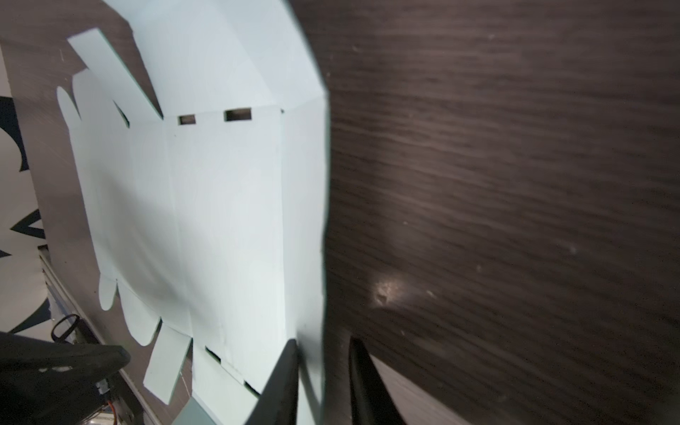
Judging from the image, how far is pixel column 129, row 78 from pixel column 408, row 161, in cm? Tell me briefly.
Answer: From pixel column 129, row 78 to pixel column 408, row 161 it is 15.2 cm.
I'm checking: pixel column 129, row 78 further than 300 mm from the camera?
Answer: no
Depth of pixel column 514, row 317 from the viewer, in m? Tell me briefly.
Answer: Measured from the camera, pixel column 514, row 317 is 0.070 m away.
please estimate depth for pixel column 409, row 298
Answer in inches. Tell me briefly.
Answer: Measured from the camera, pixel column 409, row 298 is 3.4 in away.
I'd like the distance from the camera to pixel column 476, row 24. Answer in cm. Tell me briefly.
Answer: Measured from the camera, pixel column 476, row 24 is 6.1 cm away.
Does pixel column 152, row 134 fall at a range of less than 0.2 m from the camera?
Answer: yes
